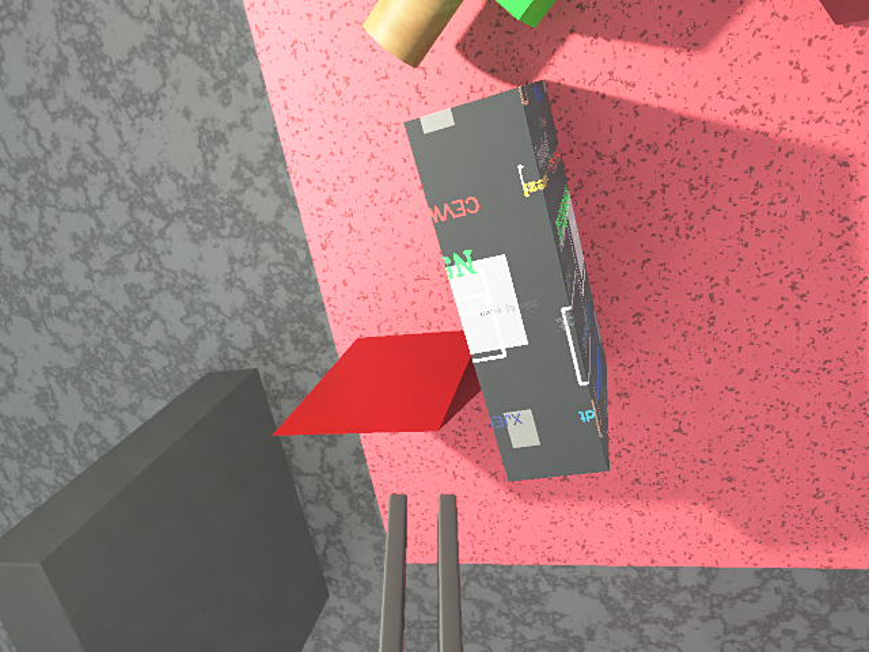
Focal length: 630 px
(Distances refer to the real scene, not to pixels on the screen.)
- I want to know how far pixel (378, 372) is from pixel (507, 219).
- 19.9 cm.
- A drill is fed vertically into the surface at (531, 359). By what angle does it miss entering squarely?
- 0 deg.
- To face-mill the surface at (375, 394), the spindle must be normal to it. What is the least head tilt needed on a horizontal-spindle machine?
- 0 deg.
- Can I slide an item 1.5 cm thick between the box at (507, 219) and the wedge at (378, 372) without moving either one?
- Yes.
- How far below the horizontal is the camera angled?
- 64 deg.
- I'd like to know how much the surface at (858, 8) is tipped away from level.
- 90 deg.
